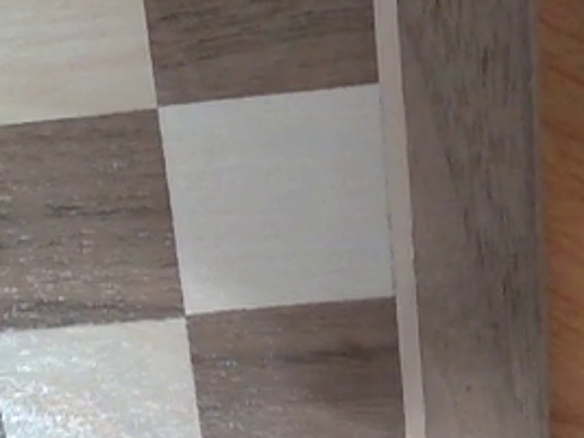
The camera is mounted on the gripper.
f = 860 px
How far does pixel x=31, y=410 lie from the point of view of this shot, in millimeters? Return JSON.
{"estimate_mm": 128}
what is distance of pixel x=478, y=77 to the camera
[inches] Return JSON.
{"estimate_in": 4.6}
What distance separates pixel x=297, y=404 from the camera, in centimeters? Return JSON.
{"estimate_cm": 12.5}
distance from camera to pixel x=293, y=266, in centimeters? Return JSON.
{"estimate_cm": 12.2}
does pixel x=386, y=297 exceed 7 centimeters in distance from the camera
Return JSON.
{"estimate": true}
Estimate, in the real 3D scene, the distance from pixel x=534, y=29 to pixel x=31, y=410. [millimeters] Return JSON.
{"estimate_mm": 91}
